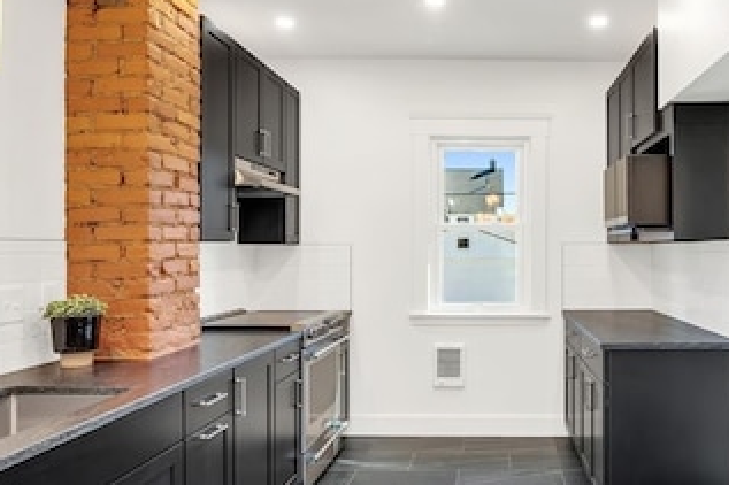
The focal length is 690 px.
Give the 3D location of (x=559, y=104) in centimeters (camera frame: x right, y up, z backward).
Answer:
(144, 101, -490)

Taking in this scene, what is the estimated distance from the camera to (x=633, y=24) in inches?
155

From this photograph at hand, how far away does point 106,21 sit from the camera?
3.12 metres

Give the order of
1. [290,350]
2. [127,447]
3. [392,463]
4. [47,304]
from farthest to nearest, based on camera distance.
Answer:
[392,463], [290,350], [47,304], [127,447]

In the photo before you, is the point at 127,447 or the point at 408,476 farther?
the point at 408,476

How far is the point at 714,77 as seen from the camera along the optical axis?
2612mm

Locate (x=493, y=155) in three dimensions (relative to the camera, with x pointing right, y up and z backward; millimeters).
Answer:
(979, 654, -5091)

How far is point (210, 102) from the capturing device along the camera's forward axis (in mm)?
3603

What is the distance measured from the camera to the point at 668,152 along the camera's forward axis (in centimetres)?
339

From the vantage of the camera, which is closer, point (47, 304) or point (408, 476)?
point (47, 304)

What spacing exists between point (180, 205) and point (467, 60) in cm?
256

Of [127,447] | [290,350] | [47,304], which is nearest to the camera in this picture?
[127,447]

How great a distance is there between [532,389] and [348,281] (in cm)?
155

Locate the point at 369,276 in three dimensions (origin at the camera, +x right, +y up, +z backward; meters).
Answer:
(0.07, -0.25, -5.15)

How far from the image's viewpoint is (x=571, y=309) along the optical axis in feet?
15.9

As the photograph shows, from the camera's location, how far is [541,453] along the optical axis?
14.6ft

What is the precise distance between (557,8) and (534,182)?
4.85 ft

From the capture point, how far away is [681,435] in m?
3.05

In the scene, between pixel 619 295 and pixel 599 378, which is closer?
pixel 599 378

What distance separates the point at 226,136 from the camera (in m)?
3.78

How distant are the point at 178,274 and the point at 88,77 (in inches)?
35.5

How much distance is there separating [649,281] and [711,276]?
1351 mm

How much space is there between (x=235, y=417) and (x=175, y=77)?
1507mm
